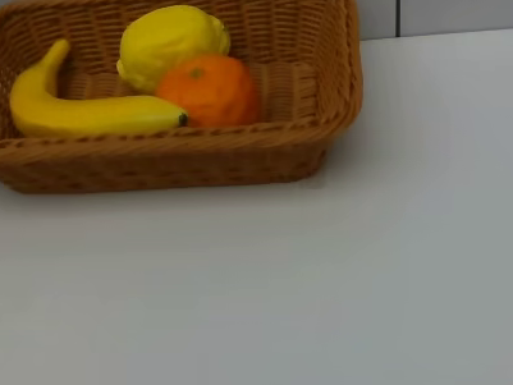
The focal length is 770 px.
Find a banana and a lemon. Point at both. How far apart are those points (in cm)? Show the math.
Banana: pixel (44, 115), depth ≈ 55.1 cm
Lemon: pixel (169, 36), depth ≈ 56.6 cm
Difference in the image plane ≈ 10.6 cm
Depth difference = 56.6 - 55.1 = 1.5 cm
Straight-line distance = sqrt(difference in the image plane^2 + depth difference^2) = sqrt(10.6^2 + 1.5^2) = 10.7 cm
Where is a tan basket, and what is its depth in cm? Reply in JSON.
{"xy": [294, 30], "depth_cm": 63.3}
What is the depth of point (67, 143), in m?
0.50
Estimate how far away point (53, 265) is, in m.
0.53
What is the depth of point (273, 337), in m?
0.47
